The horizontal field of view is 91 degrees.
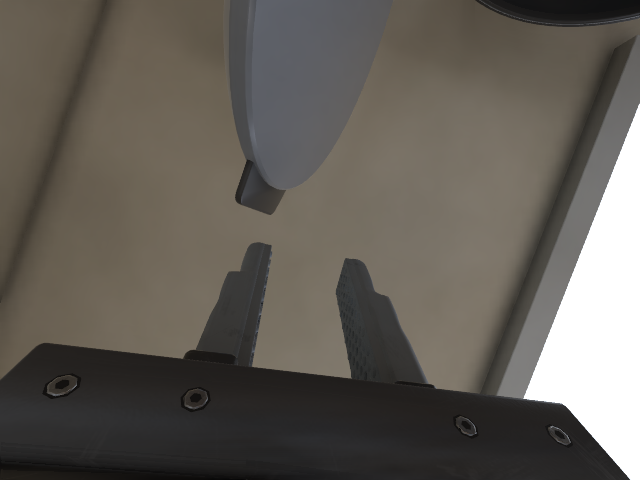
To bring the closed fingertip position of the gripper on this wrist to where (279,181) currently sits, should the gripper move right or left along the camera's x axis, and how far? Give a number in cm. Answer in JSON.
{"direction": "left", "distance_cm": 2.2}

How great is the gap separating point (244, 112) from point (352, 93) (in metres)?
0.189

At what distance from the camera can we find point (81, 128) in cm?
46.4

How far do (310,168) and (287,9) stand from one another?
5.80 inches

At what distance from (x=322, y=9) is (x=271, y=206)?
129 millimetres

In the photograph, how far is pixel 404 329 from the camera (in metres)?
0.480

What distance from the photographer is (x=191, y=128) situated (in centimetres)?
46.7

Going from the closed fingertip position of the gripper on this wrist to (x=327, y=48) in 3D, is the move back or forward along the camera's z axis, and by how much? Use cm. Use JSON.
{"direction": "forward", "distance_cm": 5.0}

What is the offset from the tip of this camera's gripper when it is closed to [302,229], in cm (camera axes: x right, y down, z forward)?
(-1.9, -3.0, 32.2)

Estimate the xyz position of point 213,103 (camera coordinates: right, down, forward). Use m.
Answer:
(-0.159, -0.203, 0.466)

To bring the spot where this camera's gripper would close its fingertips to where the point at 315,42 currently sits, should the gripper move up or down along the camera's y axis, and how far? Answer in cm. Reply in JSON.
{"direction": "up", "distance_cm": 12.8}

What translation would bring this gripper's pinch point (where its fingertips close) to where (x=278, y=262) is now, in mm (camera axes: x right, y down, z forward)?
(-56, 20, 323)

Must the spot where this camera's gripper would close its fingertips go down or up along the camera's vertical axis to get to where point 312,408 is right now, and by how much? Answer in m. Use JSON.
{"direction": "down", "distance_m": 0.016}

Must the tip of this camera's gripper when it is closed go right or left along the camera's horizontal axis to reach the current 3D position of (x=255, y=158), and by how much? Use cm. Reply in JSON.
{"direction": "left", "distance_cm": 2.9}

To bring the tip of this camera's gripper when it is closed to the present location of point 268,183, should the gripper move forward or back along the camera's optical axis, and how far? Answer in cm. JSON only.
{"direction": "forward", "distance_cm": 6.1}

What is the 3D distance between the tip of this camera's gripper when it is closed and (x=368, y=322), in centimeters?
5.3

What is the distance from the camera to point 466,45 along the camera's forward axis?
47.0cm

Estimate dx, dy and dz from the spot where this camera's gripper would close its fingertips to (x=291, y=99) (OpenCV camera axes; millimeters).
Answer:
(-10, -97, 32)

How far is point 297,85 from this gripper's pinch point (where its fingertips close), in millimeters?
110

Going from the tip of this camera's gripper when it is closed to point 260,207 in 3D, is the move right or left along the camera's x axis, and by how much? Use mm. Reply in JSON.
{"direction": "left", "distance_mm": 35}
